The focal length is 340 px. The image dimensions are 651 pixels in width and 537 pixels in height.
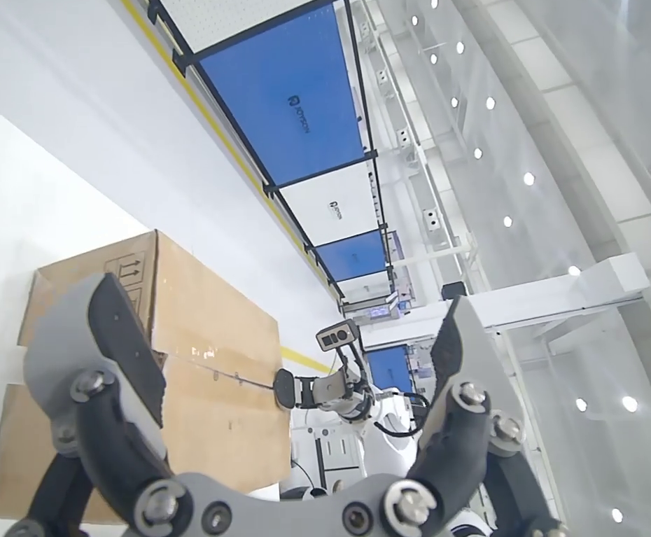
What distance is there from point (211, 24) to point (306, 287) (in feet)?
9.970

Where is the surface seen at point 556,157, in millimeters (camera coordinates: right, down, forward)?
(4225, -2026, 6498)

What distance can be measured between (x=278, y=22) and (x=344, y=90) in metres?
0.726

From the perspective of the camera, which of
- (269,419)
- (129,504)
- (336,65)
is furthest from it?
(336,65)

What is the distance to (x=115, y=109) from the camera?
4.733 ft

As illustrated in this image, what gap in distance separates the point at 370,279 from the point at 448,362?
6071 millimetres

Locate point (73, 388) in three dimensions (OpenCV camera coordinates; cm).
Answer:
(-5.6, 2.6, 6.6)

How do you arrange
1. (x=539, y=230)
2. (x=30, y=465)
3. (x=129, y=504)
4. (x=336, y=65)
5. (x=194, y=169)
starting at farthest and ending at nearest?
(x=539, y=230) → (x=336, y=65) → (x=194, y=169) → (x=30, y=465) → (x=129, y=504)

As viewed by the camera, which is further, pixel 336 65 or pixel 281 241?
pixel 281 241

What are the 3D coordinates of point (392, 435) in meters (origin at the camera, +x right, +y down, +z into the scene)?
(0.111, 0.277, 0.554)

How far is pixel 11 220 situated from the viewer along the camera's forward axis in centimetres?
31.1

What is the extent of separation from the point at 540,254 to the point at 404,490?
25.797 ft

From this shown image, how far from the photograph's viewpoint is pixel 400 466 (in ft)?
1.788

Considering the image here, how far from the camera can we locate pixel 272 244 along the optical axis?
3406 mm

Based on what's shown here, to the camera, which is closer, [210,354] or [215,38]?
[210,354]

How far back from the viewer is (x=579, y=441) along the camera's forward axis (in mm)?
6434

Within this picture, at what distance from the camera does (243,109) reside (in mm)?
2613

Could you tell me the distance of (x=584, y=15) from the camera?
5283 mm

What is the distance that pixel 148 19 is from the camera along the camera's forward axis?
1.894 meters

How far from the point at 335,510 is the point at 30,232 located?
433mm

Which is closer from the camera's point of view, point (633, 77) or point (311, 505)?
point (311, 505)

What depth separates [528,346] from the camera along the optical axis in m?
7.103

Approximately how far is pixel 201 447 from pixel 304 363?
3.363m
